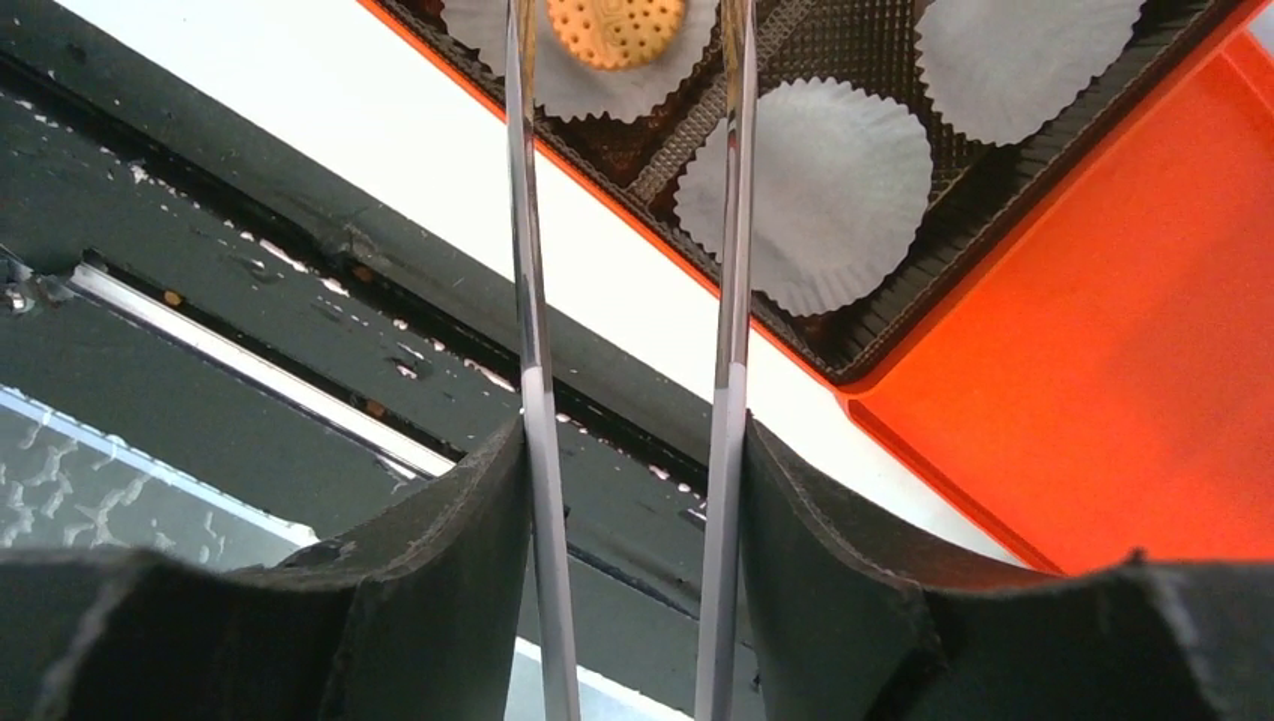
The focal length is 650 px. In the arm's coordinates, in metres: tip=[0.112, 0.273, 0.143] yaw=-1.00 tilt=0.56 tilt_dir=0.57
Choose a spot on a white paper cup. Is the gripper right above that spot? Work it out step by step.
White paper cup: at (601, 95)
Going straight down, the gripper lands at: (637, 297)
Offset right in the image: about -0.012 m
Offset up in the image: about 0.079 m
Image right, in the arm's axes = (cos(yaw), sin(yaw)) = (cos(-1.00), sin(-1.00)) = (0.540, -0.841)
Image up, in the arm's axes = (-sin(yaw), cos(yaw)) = (0.841, 0.540)
Move = offset right * image right + offset up * image up = -0.012 * (0.540, -0.841) + 0.079 * (0.841, 0.540) = (0.060, 0.053) m
New position = tip + move = (0.112, 0.273) + (0.060, 0.053) = (0.172, 0.326) m
Distance to move = sqrt(0.060^2 + 0.053^2) = 0.080 m
Lined up (within 0.02 m)? 0.080 >= 0.02, so no
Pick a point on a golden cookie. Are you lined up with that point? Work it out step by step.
Golden cookie: at (616, 32)
Going straight down, the gripper lands at: (637, 297)
Offset right in the image: about -0.007 m
Offset up in the image: about 0.101 m
Image right, in the arm's axes = (cos(yaw), sin(yaw)) = (cos(-1.00), sin(-1.00)) = (0.540, -0.841)
Image up, in the arm's axes = (-sin(yaw), cos(yaw)) = (0.841, 0.540)
Move = offset right * image right + offset up * image up = -0.007 * (0.540, -0.841) + 0.101 * (0.841, 0.540) = (0.081, 0.060) m
New position = tip + move = (0.112, 0.273) + (0.081, 0.060) = (0.193, 0.333) m
Distance to move = sqrt(0.081^2 + 0.060^2) = 0.101 m
Lined up (within 0.02 m)? 0.101 >= 0.02, so no
